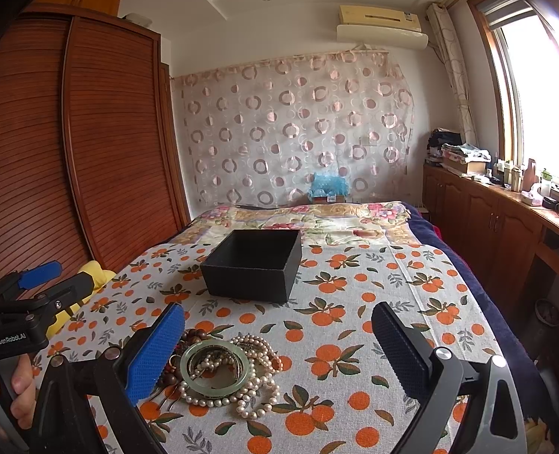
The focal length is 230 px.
Comparing the spot at pixel (200, 238) and the spot at pixel (414, 180), the smaller distance from the camera belongs to the spot at pixel (200, 238).
Comparing the spot at pixel (158, 76) with the spot at pixel (422, 198), the nearer to the camera is the spot at pixel (158, 76).
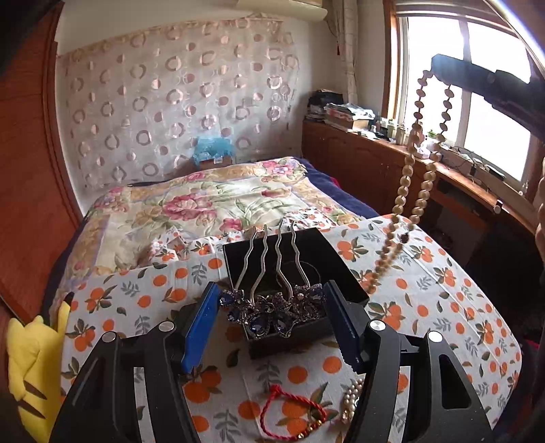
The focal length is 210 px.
Comparing the spot at pixel (154, 203) and the spot at pixel (256, 115), the smaller distance from the camera belongs to the spot at pixel (154, 203).
Comparing the spot at pixel (187, 146) with the spot at pixel (257, 317), the nearer to the camera is the spot at pixel (257, 317).
